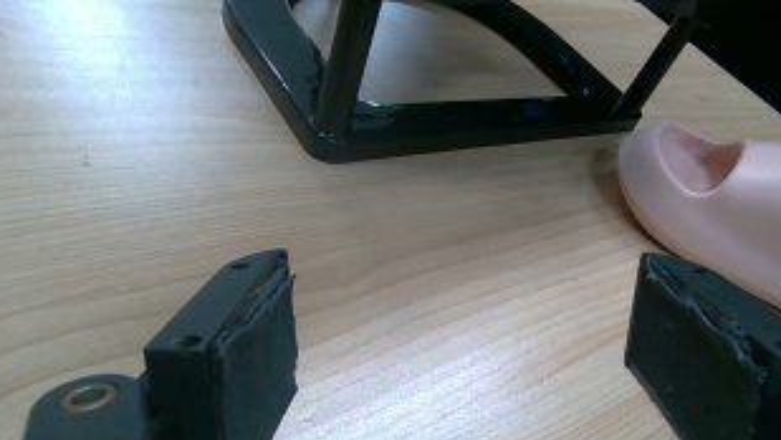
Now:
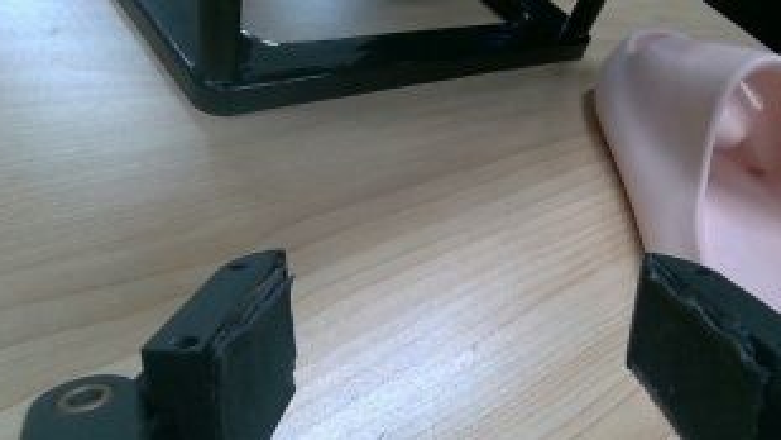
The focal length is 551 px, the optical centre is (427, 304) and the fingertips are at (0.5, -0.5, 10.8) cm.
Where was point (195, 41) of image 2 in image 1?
[311, 99]
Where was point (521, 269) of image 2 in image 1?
[581, 317]
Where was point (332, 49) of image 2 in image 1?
[423, 111]
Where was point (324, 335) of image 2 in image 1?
[418, 359]
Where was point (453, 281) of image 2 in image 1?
[524, 323]
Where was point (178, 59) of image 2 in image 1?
[298, 112]
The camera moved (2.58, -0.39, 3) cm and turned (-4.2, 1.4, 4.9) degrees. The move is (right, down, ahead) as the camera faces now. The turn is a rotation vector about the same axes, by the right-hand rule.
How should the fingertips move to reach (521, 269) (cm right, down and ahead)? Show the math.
Match in image 1: (581, 317)
Lens distortion: small
Corrected for the turn = (581, 317) rotated by (4.2, -1.4, -4.9) degrees = (566, 264)
Parallax in x = 566 - 521 = 45 px
Pixels from centre = 566 - 427 = 139 px
Depth = (focal length * move right - pixels from centre * move ahead) / parallax = (551 * 2.58 - 139 * 3) / 45 = (1421.58 - 417) / 45 = 1004.58 / 45 = 22.3 cm
Right of the camera = (x - centre x) * depth / focal length = (521 - 427) * 22.3 / 551 = 3.8 cm
Down from the camera = (y - centre y) * depth / focal length = (269 - 304) * 22.3 / 551 = -1.4 cm
From the fingertips = (right, down, depth) - fingertips = (3.8, -1.4, 22.3) - (0.5, -0.5, 10.8) = (3.3, -0.9, 11.5) cm
Between the fingers? no
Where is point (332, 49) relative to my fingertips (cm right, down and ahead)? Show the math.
Match in image 1: (423, 111)
Lens distortion: small
Corrected for the turn = (423, 111) rotated by (4.2, -1.4, -4.9) degrees = (390, 66)
Parallax in x = 390 - 332 = 58 px
Pixels from centre = 390 - 427 = -37 px
Depth = (focal length * move right - pixels from centre * move ahead) / parallax = (551 * 2.58 - (-37) * 3) / 58 = (1421.58 - (-111)) / 58 = 1532.58 / 58 = 26.4 cm
Right of the camera = (x - centre x) * depth / focal length = (332 - 427) * 26.4 / 551 = -4.6 cm
Down from the camera = (y - centre y) * depth / focal length = (49 - 304) * 26.4 / 551 = -12.2 cm
From the fingertips = (right, down, depth) - fingertips = (-4.6, -12.2, 26.4) - (0.5, -0.5, 10.8) = (-5.1, -11.7, 15.6) cm
Between the fingers? no
